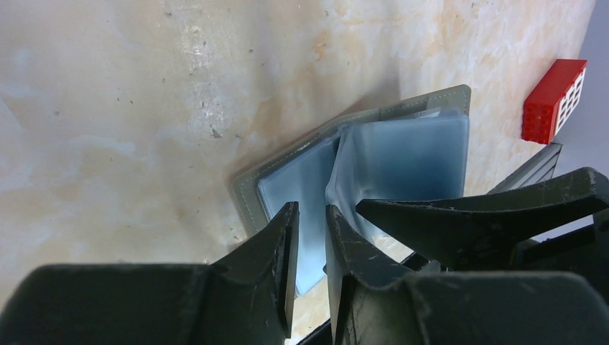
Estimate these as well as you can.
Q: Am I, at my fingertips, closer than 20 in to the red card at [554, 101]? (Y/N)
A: Y.
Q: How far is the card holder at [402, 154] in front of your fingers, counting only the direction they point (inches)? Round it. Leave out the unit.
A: 2
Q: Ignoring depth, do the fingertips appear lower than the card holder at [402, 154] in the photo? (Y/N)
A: Y.
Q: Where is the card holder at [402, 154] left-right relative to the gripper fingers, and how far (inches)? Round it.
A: 2 to the right
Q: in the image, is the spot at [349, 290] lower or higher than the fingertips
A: Lower.
